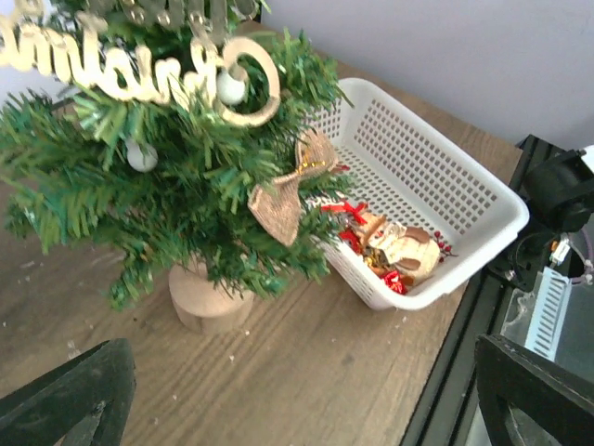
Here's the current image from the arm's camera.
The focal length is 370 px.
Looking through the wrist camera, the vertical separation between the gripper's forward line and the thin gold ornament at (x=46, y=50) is 7.5 cm up.
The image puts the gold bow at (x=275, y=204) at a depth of 23.1 cm.
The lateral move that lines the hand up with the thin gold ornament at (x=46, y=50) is 10.7 cm to the left.
